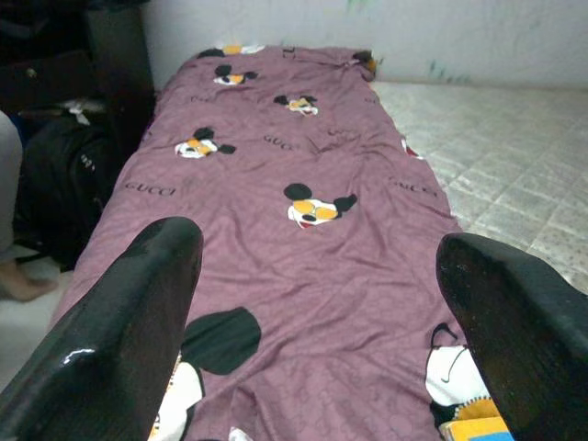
Is pixel (297, 80) farther from the camera than pixel (559, 291), or is it the other way around? pixel (297, 80)
From the camera, how far is pixel (191, 215)? 63.5 centimetres
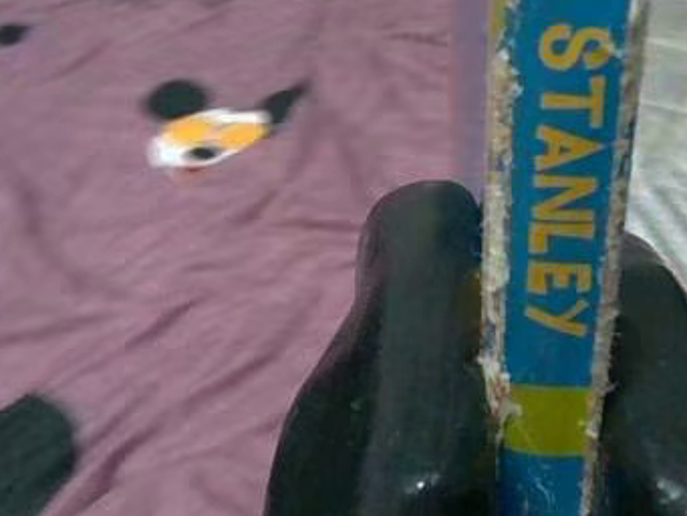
Is pixel (317, 93) farther from the camera than pixel (669, 424), or is it the other way around? pixel (317, 93)
From the camera, how far is pixel (138, 154)? 64.7 centimetres
